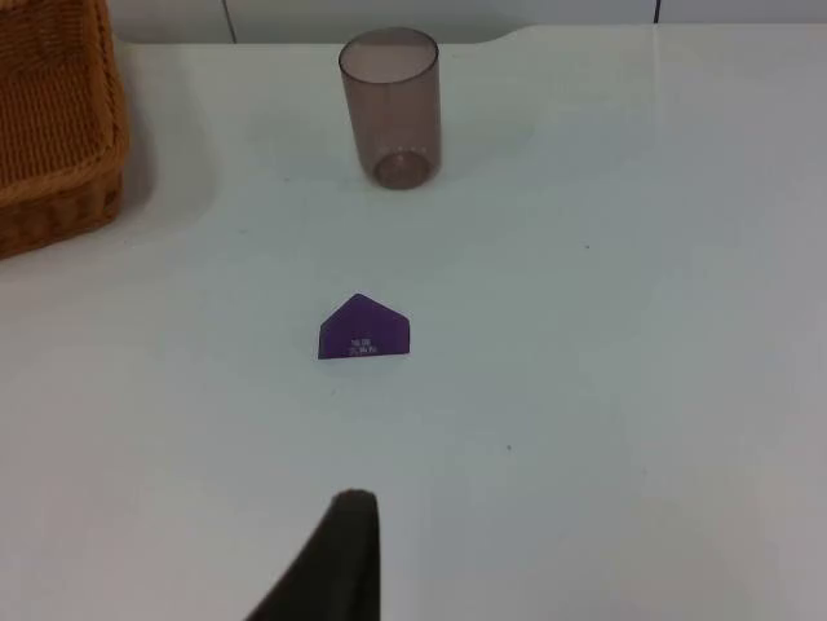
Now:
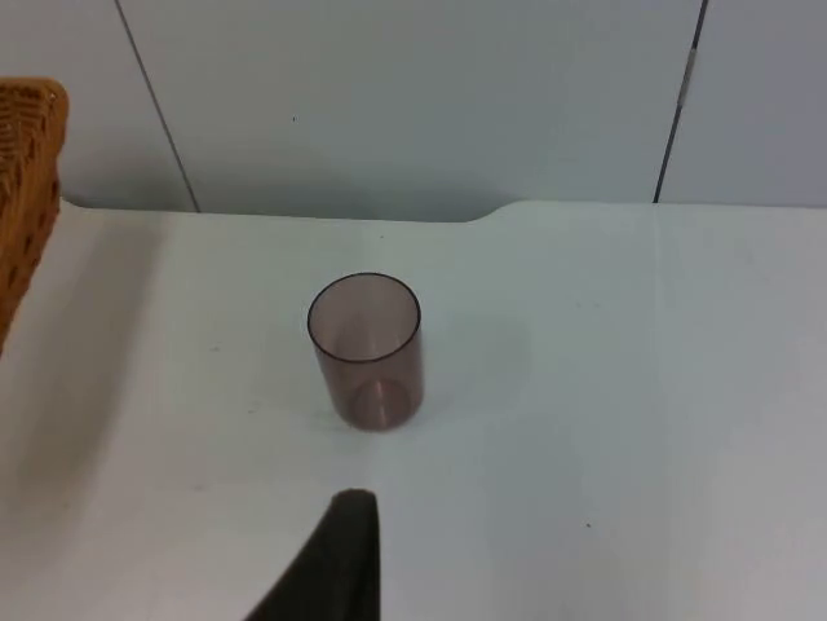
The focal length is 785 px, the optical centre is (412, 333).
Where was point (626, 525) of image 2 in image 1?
[621, 246]
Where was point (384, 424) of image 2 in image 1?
[405, 184]
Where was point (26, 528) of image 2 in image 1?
[86, 260]
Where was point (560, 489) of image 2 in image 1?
[562, 224]
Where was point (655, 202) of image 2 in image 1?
[655, 22]
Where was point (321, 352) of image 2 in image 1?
[347, 79]
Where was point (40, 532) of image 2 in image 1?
[99, 262]
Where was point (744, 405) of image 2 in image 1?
[733, 161]
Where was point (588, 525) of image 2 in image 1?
[587, 248]
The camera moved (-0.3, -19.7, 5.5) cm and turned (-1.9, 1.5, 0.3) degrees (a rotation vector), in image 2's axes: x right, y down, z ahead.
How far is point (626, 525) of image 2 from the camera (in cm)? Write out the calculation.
Same point in image 1: (621, 246)
Lens distortion: small
With the camera's turn undone = (621, 246) rotated by (1.9, -1.5, -0.3) degrees = (599, 219)
Parallax in y = 219 - 525 = -306 px
Pixels from centre = 219 - 333 = -114 px
Depth = (focal length * move down - pixels from centre * move ahead) / parallax = (785 * (-19.7) - (-114) * 5.5) / (-306) = (-15464.5 - (-627)) / (-306) = -14837.5 / (-306) = 48.5 cm
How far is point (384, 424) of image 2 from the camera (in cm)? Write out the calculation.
Same point in image 1: (405, 184)
Lens distortion: small
With the camera's turn undone = (405, 184) rotated by (1.9, -1.5, -0.3) degrees = (383, 157)
Parallax in y = 157 - 424 = -267 px
Pixels from centre = 157 - 333 = -176 px
Depth = (focal length * move down - pixels from centre * move ahead) / parallax = (785 * (-19.7) - (-176) * 5.5) / (-267) = (-15464.5 - (-968)) / (-267) = -14496.5 / (-267) = 54.3 cm
